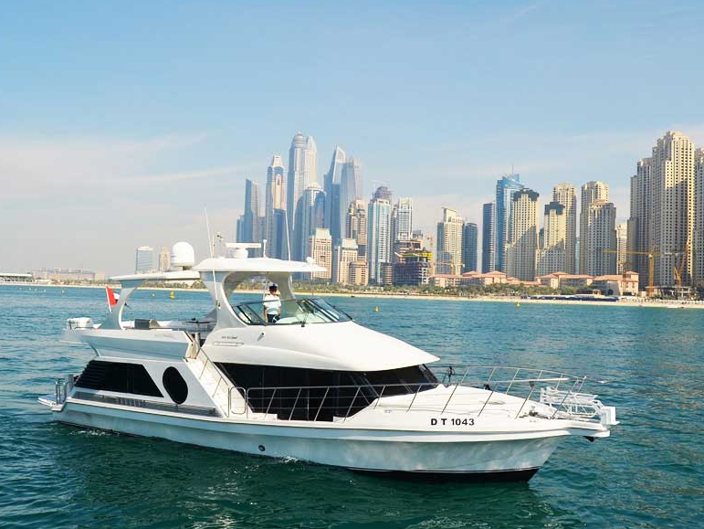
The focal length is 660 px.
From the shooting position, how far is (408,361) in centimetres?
1212

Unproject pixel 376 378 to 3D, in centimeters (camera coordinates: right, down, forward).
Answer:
(44, 206, 1189)

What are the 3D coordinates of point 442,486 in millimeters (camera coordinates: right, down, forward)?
(1497, 3678, 10936)

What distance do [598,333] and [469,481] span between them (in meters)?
47.7

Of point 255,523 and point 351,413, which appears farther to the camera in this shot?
point 351,413

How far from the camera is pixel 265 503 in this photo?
10.4 m

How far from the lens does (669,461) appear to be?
1347cm

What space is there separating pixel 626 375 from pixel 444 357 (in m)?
7.80

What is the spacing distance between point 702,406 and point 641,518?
11.4 metres

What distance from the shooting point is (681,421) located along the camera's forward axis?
17.5 meters

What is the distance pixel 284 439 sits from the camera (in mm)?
11645

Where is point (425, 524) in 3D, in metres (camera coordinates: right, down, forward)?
(1.07, 3.82, 9.68)

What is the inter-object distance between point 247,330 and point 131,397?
3006 millimetres

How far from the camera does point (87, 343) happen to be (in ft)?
48.4

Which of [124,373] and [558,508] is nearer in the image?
[558,508]

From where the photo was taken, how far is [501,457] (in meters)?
10.7

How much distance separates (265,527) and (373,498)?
185 centimetres

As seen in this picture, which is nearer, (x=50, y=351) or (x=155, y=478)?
(x=155, y=478)

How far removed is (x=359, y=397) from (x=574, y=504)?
12.9ft

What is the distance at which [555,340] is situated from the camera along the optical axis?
45411 millimetres

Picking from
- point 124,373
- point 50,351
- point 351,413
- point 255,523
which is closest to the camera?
point 255,523

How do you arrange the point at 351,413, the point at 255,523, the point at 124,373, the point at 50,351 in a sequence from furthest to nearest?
the point at 50,351
the point at 124,373
the point at 351,413
the point at 255,523

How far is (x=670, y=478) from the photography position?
40.6 feet
